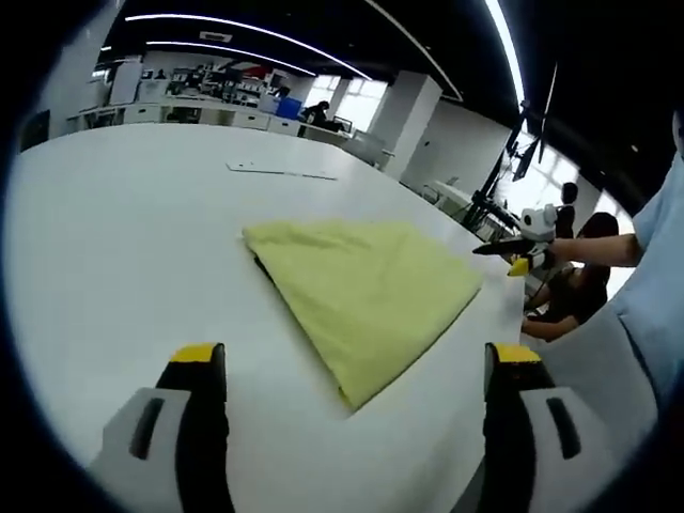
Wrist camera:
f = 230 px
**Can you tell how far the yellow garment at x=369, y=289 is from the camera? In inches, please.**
10 in

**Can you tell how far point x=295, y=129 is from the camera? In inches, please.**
85 in

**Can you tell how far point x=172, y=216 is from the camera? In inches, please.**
8 in

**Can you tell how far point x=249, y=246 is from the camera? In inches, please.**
9 in

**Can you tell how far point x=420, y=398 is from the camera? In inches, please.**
6 in

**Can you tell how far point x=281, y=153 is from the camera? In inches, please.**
24 in

